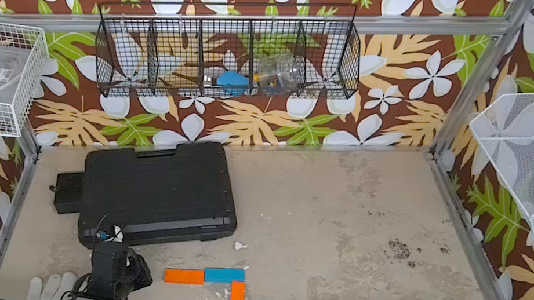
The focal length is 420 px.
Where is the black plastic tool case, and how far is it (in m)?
(122, 198), 1.019 m
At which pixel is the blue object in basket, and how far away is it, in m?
(231, 81), 0.960 m
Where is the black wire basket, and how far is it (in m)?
(176, 50), 0.980 m
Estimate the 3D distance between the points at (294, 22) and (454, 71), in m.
0.460
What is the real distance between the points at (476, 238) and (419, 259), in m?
0.220
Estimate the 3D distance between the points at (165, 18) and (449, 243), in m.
0.855
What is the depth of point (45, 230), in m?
1.065
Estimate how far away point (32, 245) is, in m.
1.026
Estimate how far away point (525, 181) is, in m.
0.929
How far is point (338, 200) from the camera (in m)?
1.124
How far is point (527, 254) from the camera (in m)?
0.924
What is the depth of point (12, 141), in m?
1.190
